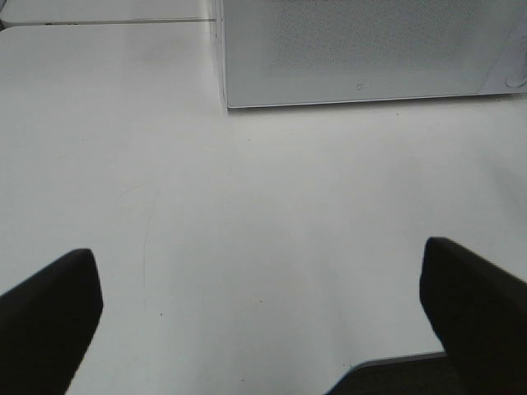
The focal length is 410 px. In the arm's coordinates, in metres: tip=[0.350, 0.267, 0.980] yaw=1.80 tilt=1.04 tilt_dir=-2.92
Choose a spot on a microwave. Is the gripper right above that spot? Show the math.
Microwave: at (288, 53)
Where the gripper would land: below the picture
Error right in the picture ≈ 0.038 m
Error up in the picture ≈ 0.373 m
Picture right, in the arm's axes = (cos(yaw), sin(yaw)) = (cos(1.80), sin(1.80)) = (-0.227, 0.974)
Picture up, in the arm's axes = (-sin(yaw), cos(yaw)) = (-0.974, -0.227)
Move = error right × picture right + error up × picture up = 0.038 × (-0.227, 0.974) + 0.373 × (-0.974, -0.227) = (-0.372, -0.048) m
New position = tip + move = (0.350, 0.267) + (-0.372, -0.048) = (-0.022, 0.219) m
Length of the move = √((-0.372)² + (-0.048)²) = 0.375 m
Lined up (within 0.02 m)? 0.375 ≥ 0.02, so no
